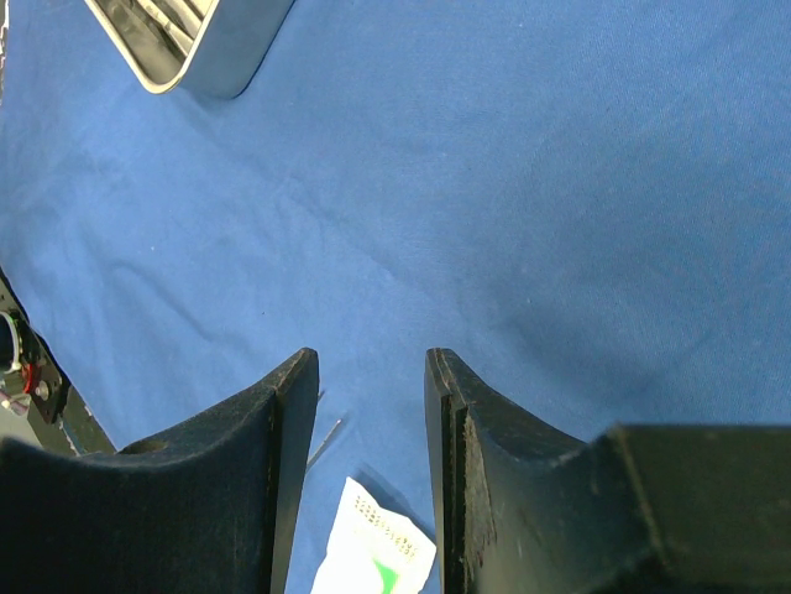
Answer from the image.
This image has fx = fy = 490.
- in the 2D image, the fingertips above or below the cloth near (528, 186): below
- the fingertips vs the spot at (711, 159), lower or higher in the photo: lower
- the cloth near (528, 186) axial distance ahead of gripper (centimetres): 8.0
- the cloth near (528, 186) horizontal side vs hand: right
